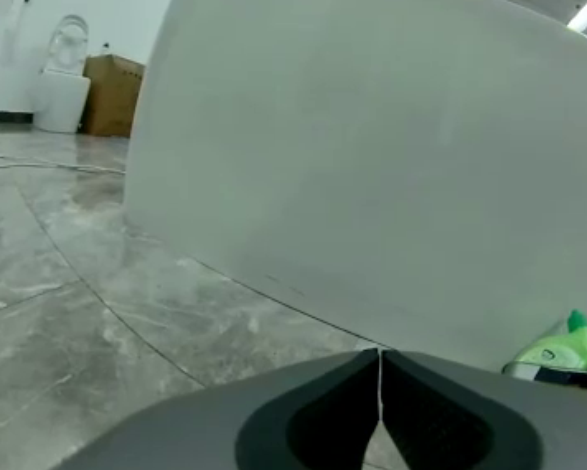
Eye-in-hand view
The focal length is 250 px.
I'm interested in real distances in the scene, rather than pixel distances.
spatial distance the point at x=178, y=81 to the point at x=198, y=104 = 0.088m
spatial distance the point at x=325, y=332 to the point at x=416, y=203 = 0.243m
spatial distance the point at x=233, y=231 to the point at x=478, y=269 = 0.401m
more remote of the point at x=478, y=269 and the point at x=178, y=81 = the point at x=178, y=81
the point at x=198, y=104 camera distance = 0.445m
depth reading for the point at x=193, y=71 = 0.440m
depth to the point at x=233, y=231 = 0.454m
